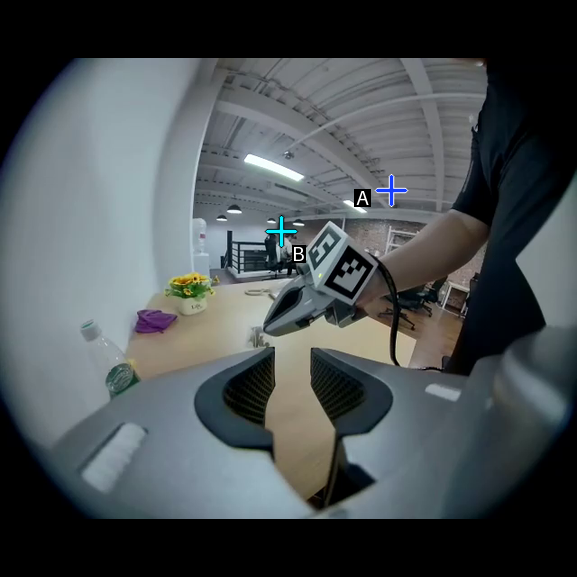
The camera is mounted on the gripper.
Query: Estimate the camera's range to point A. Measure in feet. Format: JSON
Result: {"value_ft": 9.2}
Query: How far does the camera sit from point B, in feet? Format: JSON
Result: {"value_ft": 19.2}
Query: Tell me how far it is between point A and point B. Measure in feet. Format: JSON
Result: {"value_ft": 14.5}
